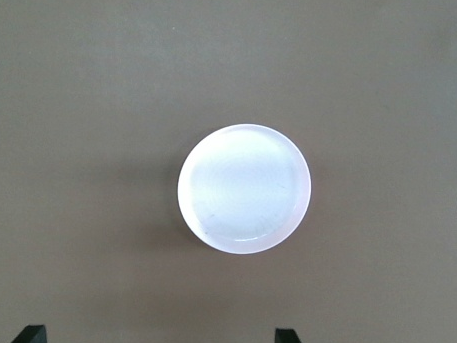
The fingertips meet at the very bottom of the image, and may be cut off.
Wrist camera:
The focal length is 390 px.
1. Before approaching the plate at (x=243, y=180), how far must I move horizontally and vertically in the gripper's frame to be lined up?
0.091 meters to the right, then 0.037 meters up
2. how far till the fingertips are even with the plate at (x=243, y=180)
0.393 meters
